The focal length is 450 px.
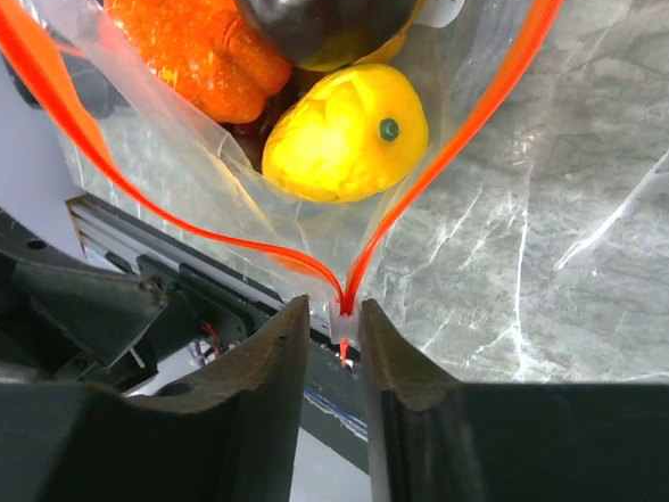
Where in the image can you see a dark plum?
(318, 11)

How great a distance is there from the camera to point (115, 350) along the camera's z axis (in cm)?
20.4

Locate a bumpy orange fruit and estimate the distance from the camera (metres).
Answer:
[188,34], 0.175 metres

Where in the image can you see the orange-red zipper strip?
(33,57)

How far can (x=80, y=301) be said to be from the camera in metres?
0.196

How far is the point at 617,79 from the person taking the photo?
0.157 meters

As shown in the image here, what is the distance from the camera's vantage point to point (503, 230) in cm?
21.1

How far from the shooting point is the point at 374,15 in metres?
0.148

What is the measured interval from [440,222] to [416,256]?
0.029 metres

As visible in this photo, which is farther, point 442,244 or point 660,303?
point 442,244

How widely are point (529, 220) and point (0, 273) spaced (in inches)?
9.68

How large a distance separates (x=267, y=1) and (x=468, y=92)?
0.319ft

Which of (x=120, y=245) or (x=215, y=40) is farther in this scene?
(x=120, y=245)

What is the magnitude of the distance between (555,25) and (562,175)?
0.058 metres

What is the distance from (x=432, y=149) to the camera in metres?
0.219

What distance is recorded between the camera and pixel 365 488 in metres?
0.395

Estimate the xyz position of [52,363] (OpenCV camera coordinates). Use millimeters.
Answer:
(-136, 54, 218)

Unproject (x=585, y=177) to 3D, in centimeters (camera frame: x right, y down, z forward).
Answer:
(10.2, -3.0, 17.7)

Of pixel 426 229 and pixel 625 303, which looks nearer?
pixel 625 303

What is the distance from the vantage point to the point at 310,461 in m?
0.455

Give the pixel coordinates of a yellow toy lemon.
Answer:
[345, 136]
